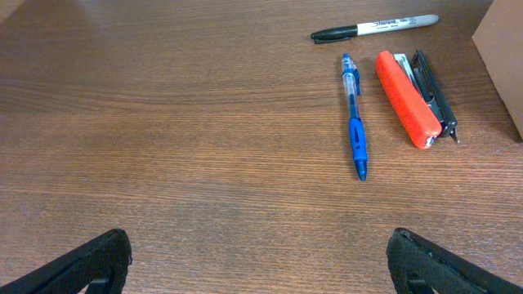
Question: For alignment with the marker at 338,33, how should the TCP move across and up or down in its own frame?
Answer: Move the gripper 9 cm to the right and 6 cm up.

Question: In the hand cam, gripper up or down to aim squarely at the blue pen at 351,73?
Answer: The gripper should go up.

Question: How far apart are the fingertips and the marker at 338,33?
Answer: About 27 cm from the marker at 338,33.

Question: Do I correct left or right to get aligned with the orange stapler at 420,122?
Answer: That's right.

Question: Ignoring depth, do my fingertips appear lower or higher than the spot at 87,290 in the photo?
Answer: The fingertips are higher in the photo.

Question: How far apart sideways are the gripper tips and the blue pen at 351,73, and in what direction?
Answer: 9 cm to the right.

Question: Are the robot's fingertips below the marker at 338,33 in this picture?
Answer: Yes.

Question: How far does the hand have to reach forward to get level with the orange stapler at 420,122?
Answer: Around 12 cm to go.

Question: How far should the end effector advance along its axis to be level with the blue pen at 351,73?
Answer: 19 cm forward.

